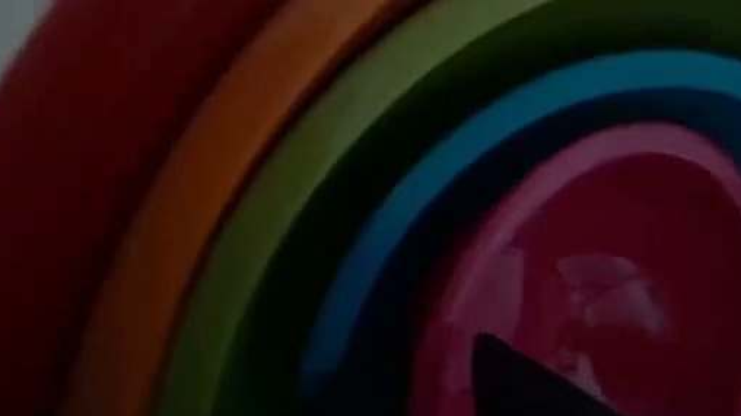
What's the approach distance from the fingertips to the red bowl located at (611, 267)? [inches] No need to be exact. 1 inch
Where do I need to move, side to side and up and down, to be pointing at the red bowl located at (611, 267)? [inches] No need to be exact. Right: 2 inches, up: 0 inches
